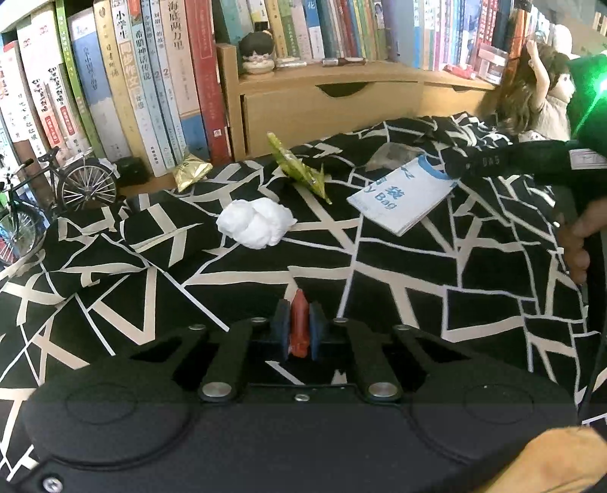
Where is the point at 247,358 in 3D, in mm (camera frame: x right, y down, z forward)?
(-15, 34, 74)

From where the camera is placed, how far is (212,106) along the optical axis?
9.47 inches

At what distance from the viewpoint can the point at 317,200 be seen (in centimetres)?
24.8

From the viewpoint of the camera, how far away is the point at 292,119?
10.92 inches

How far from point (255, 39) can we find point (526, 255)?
32.8 centimetres

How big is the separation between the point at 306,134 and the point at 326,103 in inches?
1.62

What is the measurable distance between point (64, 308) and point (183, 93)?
22.5 centimetres

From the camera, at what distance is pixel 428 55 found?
313 millimetres

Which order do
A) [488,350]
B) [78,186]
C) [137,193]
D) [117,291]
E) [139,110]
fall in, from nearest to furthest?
[488,350]
[117,291]
[78,186]
[139,110]
[137,193]

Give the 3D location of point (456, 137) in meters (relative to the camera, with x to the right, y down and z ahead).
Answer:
(0.214, -0.139, 0.335)

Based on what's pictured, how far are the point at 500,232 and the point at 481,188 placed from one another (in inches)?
2.80

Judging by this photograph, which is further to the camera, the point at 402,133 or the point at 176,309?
the point at 402,133

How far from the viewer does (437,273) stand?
195mm

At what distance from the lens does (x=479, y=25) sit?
1.057 feet

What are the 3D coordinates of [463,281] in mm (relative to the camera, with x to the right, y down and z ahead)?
(122, 33, 189)

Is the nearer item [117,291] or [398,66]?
[117,291]

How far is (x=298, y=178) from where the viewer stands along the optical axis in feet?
0.784

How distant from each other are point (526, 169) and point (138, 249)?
31.7 cm

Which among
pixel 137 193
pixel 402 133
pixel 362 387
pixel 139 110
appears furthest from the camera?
pixel 402 133

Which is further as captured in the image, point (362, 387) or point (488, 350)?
point (488, 350)

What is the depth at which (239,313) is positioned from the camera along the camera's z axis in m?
0.172

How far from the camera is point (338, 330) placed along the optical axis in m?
0.098

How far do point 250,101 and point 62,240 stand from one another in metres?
0.230
